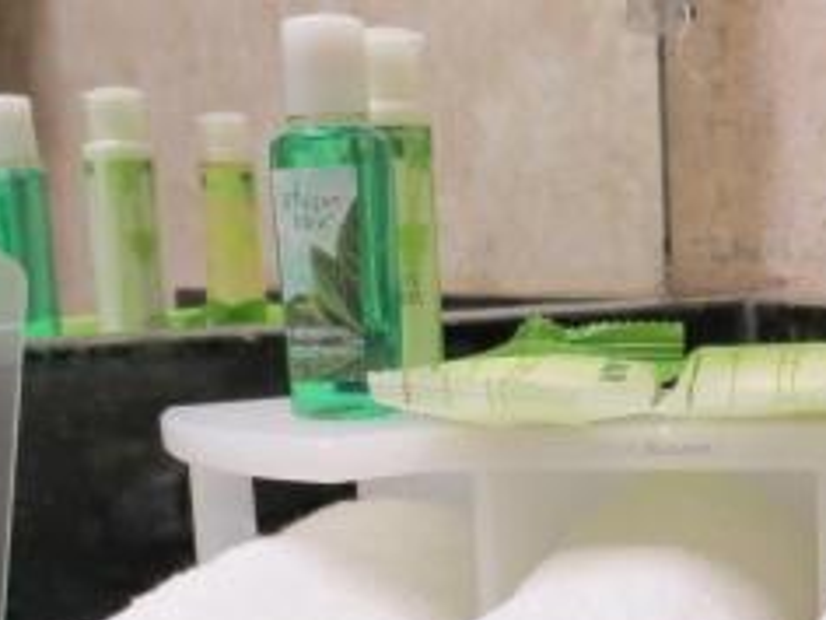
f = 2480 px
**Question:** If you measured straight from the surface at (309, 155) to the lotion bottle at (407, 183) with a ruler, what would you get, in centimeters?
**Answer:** About 5.1 centimeters.

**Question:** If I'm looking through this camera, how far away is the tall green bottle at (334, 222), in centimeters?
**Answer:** 61.5 centimeters from the camera.

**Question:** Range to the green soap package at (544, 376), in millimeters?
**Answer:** Estimated at 594 millimeters.

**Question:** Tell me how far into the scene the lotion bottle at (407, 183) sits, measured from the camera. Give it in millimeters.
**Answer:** Depth: 656 millimeters.

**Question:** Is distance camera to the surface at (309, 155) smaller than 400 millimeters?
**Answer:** no

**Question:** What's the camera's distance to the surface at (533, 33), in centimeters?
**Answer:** Roughly 80.6 centimeters from the viewpoint.

